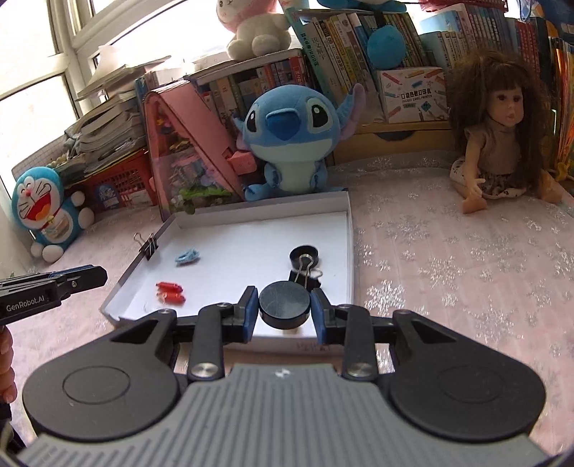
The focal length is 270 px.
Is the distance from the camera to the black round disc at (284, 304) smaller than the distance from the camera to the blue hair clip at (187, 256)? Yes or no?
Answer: yes
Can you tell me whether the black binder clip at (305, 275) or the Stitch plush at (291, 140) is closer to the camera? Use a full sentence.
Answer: Between the black binder clip at (305, 275) and the Stitch plush at (291, 140), the one closer to the camera is the black binder clip.
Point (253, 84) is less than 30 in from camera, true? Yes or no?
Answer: yes
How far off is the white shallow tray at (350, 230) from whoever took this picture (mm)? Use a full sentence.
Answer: Seen from the camera, the white shallow tray at (350, 230) lies at a depth of 313 mm.
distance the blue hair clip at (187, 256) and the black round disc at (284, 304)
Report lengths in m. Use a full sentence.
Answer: The 3D distance between the blue hair clip at (187, 256) and the black round disc at (284, 304) comes to 0.258 m.
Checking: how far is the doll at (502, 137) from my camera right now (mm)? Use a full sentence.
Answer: Seen from the camera, the doll at (502, 137) lies at a depth of 283 mm.
